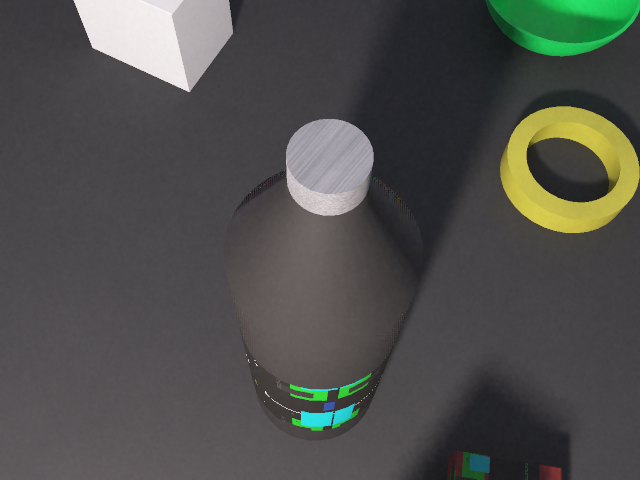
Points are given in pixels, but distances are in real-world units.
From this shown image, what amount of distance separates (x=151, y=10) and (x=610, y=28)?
15.72 inches

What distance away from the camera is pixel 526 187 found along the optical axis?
57.2cm

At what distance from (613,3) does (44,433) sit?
0.60 meters

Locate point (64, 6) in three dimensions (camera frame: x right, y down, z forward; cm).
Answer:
(-23.8, -21.7, 67.0)

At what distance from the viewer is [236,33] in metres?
0.66

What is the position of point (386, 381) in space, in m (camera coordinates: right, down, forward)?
(0.049, 0.104, 0.528)

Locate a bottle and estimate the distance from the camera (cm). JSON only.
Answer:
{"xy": [321, 280], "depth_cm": 27.7}

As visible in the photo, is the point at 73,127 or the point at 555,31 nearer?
the point at 73,127

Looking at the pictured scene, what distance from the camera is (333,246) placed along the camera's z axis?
0.27 m

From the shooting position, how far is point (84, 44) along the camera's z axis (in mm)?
652

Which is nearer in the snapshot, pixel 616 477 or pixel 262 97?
pixel 616 477

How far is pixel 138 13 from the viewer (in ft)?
1.85

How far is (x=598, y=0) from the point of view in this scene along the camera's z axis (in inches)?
26.27

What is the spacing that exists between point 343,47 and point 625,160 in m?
0.26

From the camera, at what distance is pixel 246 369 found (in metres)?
0.53

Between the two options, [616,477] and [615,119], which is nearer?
[616,477]

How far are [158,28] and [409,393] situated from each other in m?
0.34

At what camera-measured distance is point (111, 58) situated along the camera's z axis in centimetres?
64.6
